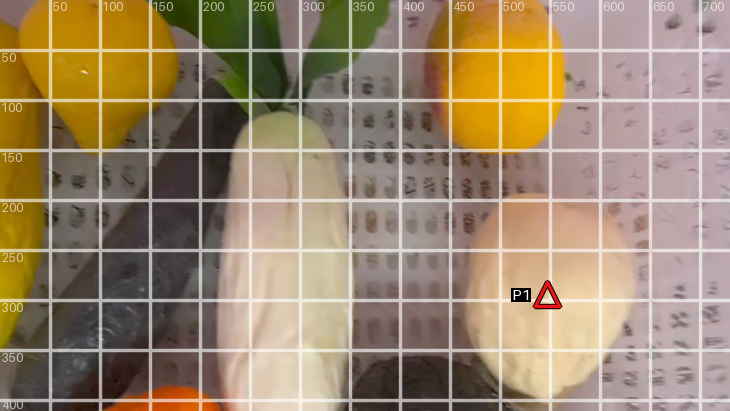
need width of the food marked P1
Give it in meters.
It measures about 0.063 metres.
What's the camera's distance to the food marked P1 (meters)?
Estimated at 0.222 metres.
